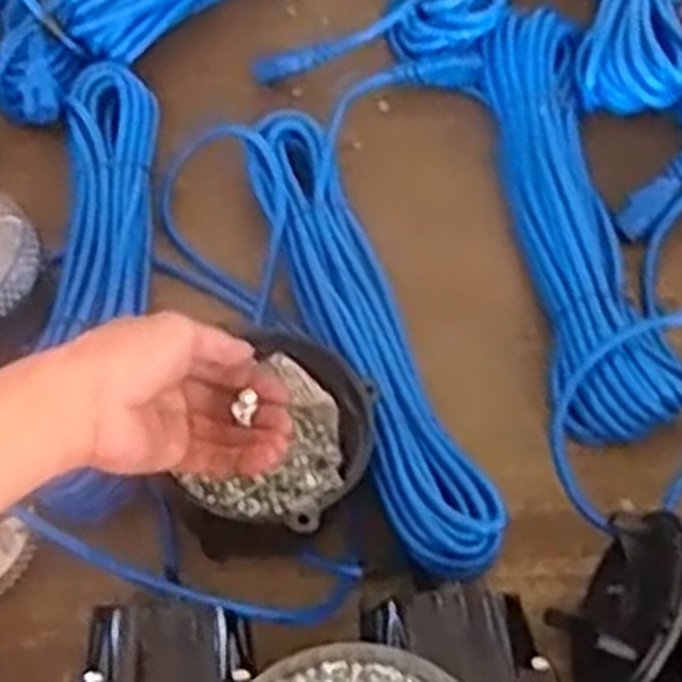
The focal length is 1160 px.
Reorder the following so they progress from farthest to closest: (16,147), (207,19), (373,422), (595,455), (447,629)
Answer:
(207,19), (16,147), (595,455), (373,422), (447,629)

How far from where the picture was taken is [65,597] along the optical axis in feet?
2.197

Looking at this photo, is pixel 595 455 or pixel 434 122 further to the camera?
pixel 434 122

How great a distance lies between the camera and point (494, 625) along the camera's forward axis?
1.928 ft

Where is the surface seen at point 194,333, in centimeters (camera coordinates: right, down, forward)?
(-7.4, -0.3, 58.1)

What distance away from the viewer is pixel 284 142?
829mm

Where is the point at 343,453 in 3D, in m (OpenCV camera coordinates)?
(0.001, 0.069, 0.706)

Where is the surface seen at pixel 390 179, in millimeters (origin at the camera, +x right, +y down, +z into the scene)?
(34, -118, 882)

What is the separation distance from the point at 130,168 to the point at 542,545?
1.232 feet

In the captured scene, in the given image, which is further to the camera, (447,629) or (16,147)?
(16,147)

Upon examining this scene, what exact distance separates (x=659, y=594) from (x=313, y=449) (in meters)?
0.216

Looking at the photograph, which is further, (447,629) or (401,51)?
(401,51)

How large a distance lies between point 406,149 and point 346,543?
13.20 inches

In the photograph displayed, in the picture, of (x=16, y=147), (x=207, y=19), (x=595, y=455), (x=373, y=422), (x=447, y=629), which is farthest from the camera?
(x=207, y=19)

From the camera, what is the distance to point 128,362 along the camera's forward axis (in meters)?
0.551

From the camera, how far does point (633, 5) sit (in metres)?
0.889

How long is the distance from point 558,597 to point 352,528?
0.127 m

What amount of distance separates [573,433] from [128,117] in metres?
0.383

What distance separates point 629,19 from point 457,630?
19.70 inches

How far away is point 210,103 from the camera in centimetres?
89.9

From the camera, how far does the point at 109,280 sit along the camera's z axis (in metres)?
0.781

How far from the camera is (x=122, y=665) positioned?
0.567m

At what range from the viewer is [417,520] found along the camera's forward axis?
0.657 m
